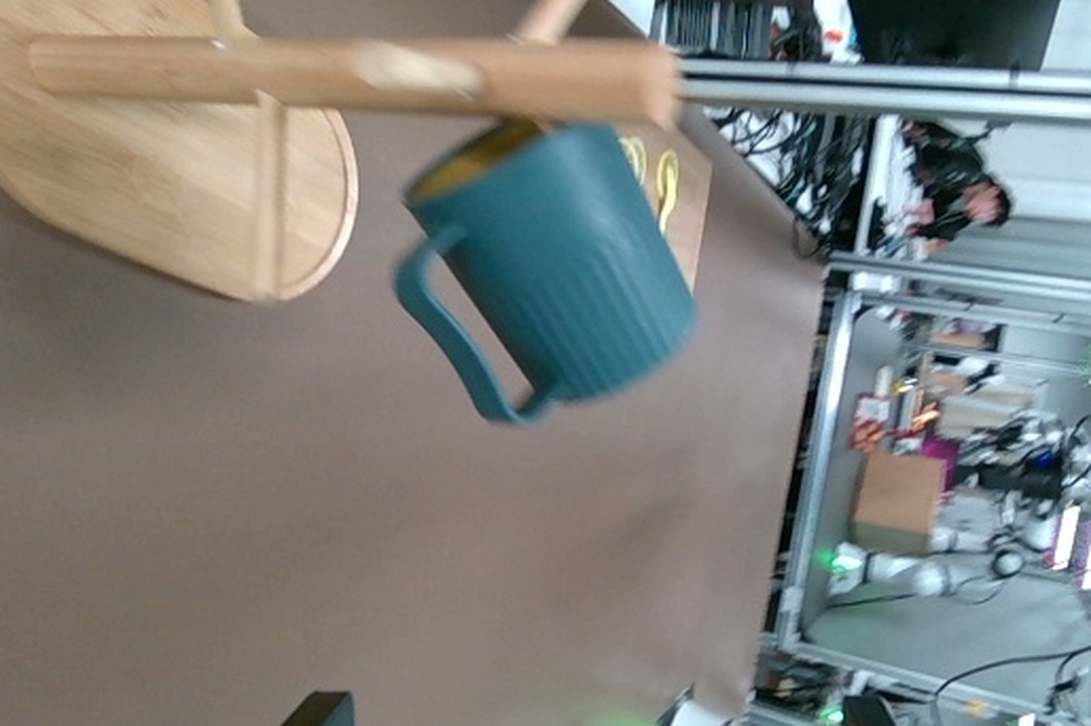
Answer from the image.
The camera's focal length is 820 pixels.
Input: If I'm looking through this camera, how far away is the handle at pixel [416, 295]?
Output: About 27.7 centimetres from the camera.
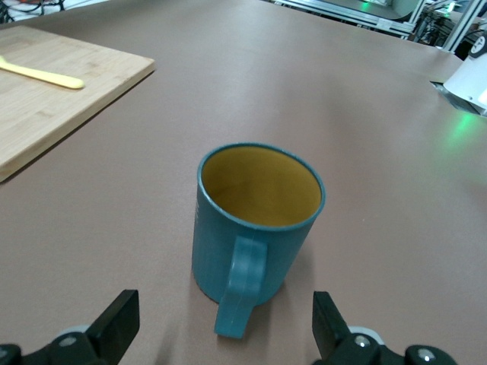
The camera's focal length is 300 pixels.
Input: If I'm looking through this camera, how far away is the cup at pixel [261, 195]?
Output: About 23.2 centimetres from the camera.
